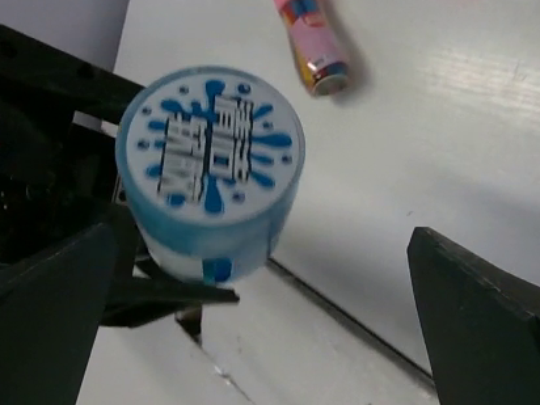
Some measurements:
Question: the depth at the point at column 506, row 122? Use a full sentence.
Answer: The range from the camera to the point at column 506, row 122 is 368 mm.

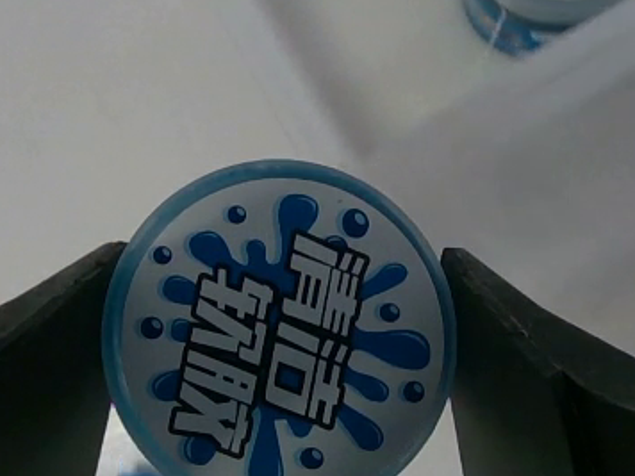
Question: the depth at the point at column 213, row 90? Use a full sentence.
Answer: The range from the camera to the point at column 213, row 90 is 330 mm.

